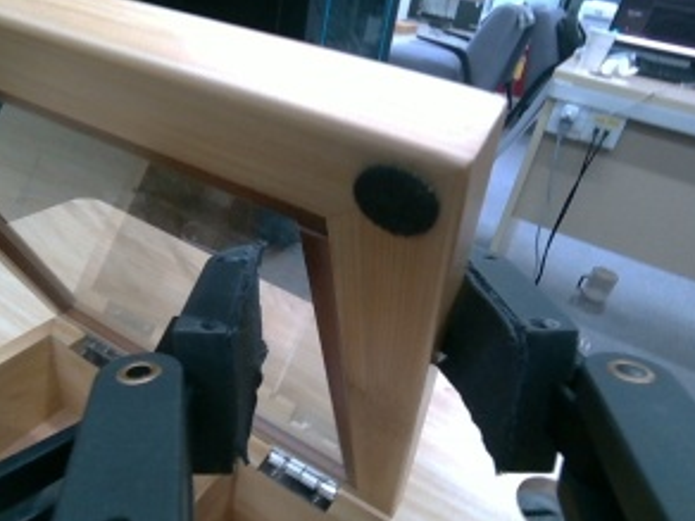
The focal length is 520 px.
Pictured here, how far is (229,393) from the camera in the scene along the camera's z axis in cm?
7.3

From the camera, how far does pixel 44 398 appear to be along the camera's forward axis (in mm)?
308

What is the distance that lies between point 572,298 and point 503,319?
1932 millimetres

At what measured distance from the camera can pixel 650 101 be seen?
4.128 ft

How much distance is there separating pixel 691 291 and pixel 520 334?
7.722 feet

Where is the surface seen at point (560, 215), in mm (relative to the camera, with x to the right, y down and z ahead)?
(581, -125, 1460)

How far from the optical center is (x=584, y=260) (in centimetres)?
209.4

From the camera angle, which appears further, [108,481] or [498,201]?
[498,201]

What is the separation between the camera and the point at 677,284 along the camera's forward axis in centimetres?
207.7

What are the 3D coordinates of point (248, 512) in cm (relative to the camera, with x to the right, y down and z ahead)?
(-5.3, 13.4, 27.2)

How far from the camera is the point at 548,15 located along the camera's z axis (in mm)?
2894

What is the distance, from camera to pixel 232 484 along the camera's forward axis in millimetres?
263

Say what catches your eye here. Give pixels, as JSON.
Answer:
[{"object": "raised lid", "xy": [167, 101]}]

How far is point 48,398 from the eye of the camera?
31.2cm

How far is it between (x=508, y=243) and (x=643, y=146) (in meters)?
0.489

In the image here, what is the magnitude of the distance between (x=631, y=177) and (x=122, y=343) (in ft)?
4.551

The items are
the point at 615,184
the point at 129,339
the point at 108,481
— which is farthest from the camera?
the point at 615,184

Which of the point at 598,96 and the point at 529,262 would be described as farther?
the point at 529,262
